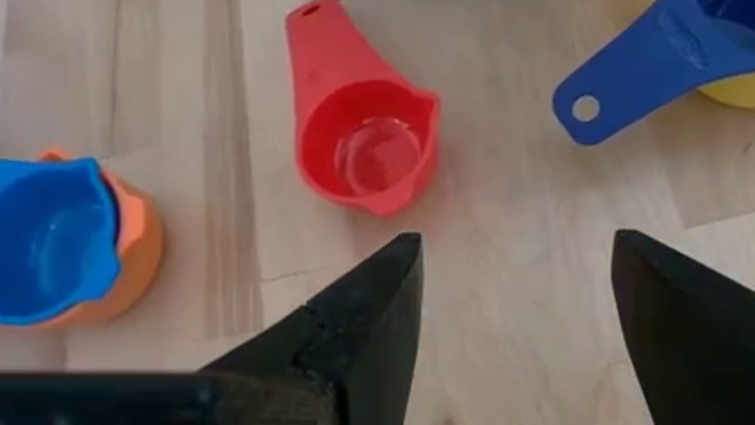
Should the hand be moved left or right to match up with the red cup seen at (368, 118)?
left
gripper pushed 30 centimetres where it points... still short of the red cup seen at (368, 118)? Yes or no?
no
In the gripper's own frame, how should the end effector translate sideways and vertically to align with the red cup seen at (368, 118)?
left 5.2 centimetres; down 2.0 centimetres
